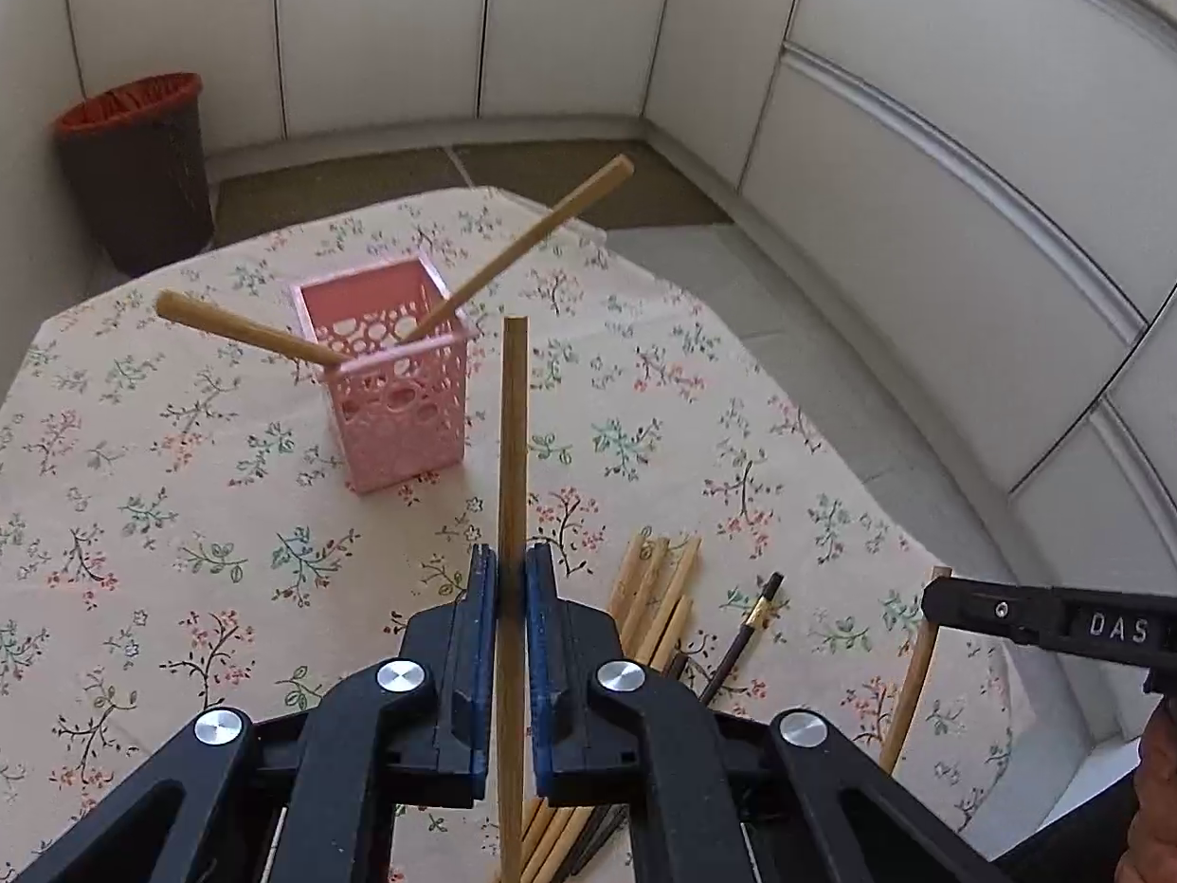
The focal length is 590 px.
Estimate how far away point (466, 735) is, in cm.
7.0
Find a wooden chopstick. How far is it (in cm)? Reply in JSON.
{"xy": [307, 350], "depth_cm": 22.6}
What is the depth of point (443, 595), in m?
0.294
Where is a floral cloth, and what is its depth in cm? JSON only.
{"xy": [165, 546], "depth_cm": 28.9}
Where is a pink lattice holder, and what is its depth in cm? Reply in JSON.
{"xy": [397, 401], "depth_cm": 28.4}
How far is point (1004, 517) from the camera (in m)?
0.614
